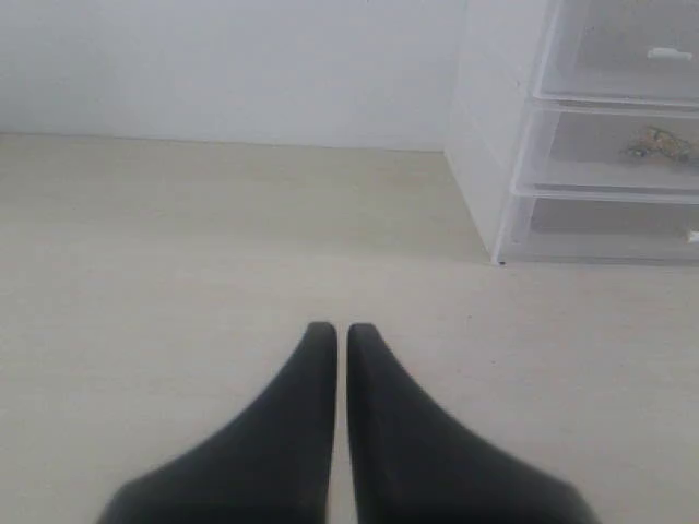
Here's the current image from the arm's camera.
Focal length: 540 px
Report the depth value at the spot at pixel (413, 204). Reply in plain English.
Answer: The z-distance from the camera to the spot at pixel (413, 204) is 0.557 m.
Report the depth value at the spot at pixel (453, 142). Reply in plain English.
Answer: The z-distance from the camera to the spot at pixel (453, 142) is 0.622 m.
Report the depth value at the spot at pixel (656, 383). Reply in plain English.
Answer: The z-distance from the camera to the spot at pixel (656, 383) is 0.360 m.
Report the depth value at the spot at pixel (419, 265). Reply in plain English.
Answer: The z-distance from the camera to the spot at pixel (419, 265) is 0.463 m.
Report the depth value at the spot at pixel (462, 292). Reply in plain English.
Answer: The z-distance from the camera to the spot at pixel (462, 292) is 0.435 m.
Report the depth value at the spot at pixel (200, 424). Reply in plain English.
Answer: The z-distance from the camera to the spot at pixel (200, 424) is 0.313 m.
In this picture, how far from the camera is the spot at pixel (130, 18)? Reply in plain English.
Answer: The range from the camera to the spot at pixel (130, 18) is 0.595 m.
